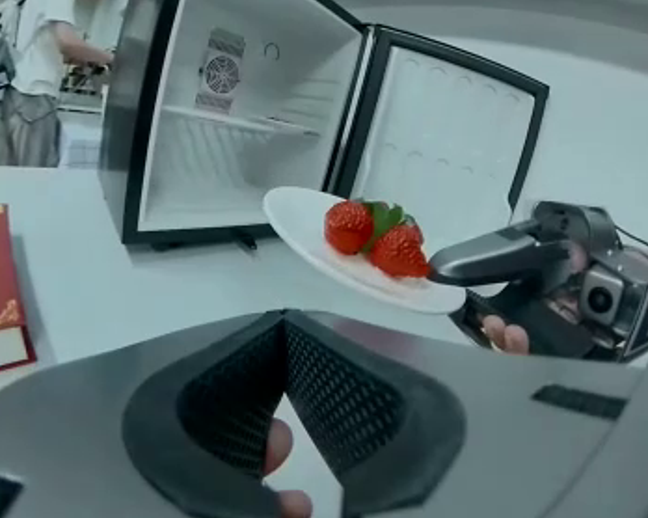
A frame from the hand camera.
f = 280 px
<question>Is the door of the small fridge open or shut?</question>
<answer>The fridge door is wide open.</answer>
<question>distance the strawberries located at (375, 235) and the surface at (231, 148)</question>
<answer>55.9 cm</answer>
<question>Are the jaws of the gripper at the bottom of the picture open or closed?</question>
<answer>The jaws are slightly open at the near end, though they look like they meet or nearly meet at the far end.</answer>
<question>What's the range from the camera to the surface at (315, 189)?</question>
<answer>60.4 cm</answer>
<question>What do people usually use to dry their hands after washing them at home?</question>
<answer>A towel</answer>
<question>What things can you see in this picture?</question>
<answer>There are strawberries on a white plate, a small fridge, a red book-like object, two grippers, some fingertips and a person in the background.</answer>
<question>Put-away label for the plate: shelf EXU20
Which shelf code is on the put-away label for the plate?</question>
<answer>EXU20</answer>
